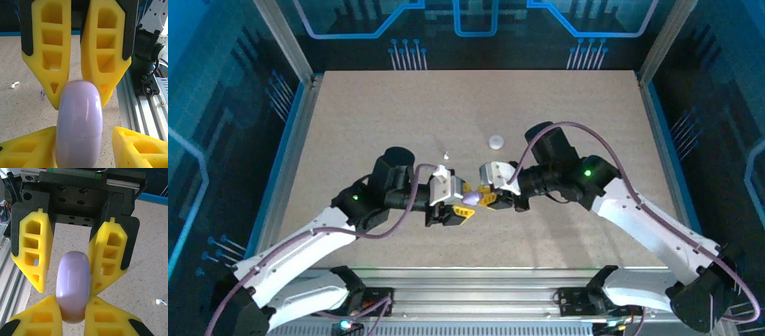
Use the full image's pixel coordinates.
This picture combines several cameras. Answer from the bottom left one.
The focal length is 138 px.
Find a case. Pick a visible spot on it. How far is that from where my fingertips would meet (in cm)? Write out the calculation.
Where the fingertips would meet: at (73, 304), depth ≈ 9.3 cm
Case: at (73, 287), depth ≈ 7.5 cm
Forward = object depth − fingertip depth = 7.5 − 9.3 = -1.8 cm
Right of the fingertips ≈ -0.1 cm
Down from the fingertips ≈ -1.6 cm
Distance = √(forward² + right² + down²) = √((-1.8)² + (-0.1)² + (-1.6)²) = 2.4 cm
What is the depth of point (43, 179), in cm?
9.7
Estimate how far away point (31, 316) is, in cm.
6.6
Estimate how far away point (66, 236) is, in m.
0.442
